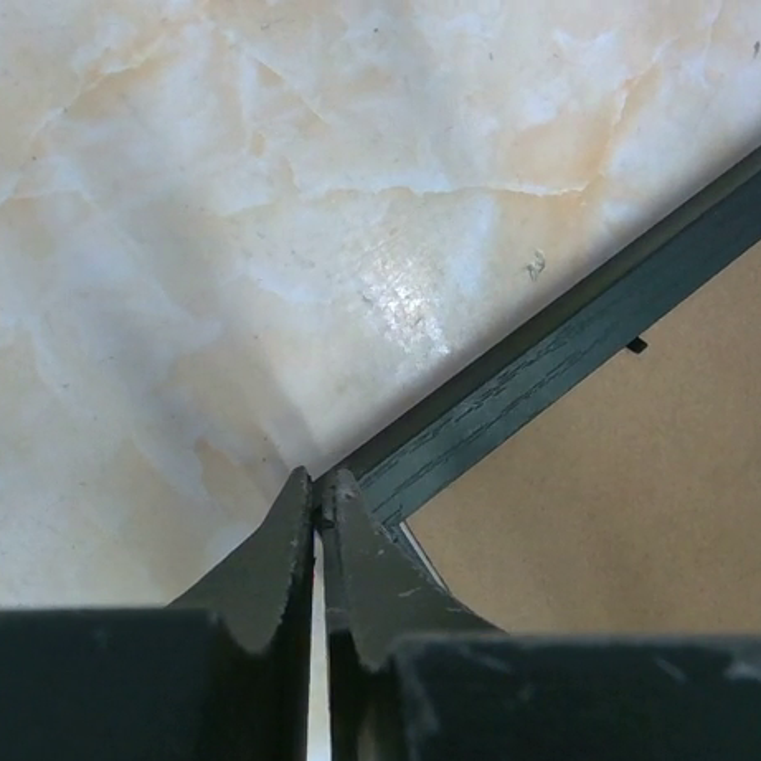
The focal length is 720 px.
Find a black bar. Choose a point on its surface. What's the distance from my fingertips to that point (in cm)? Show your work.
Where the fingertips would meet: pixel (320, 489), depth: about 14.9 cm
Black bar: pixel (461, 421), depth: about 16.1 cm
Ahead = object depth - fingertip depth = 16.1 - 14.9 = 1.2 cm
Right of the fingertips: about 3.2 cm
Down from the fingertips: about -1.4 cm
Straight-line distance = sqrt(ahead^2 + right^2 + down^2) = sqrt(1.2^2 + 3.2^2 + (-1.4)^2) = 3.7 cm
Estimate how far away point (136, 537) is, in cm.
15.5
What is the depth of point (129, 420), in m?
0.152
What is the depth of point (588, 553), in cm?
18.2
